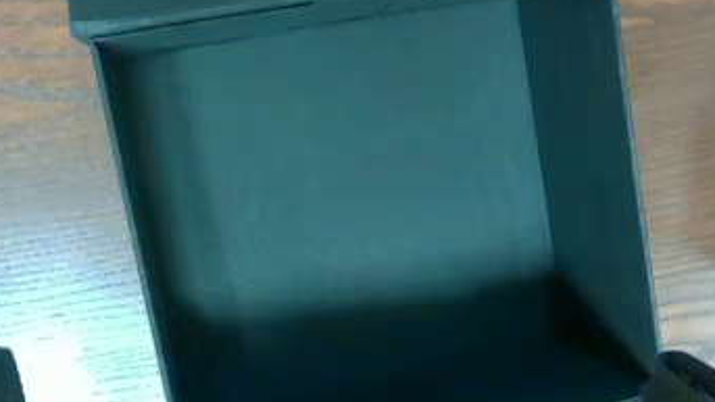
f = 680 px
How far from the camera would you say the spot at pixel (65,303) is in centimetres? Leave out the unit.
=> 30.0
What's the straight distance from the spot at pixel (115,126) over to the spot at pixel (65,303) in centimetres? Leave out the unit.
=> 11.1
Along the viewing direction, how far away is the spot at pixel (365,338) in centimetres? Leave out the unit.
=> 33.4
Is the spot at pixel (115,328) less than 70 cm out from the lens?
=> Yep
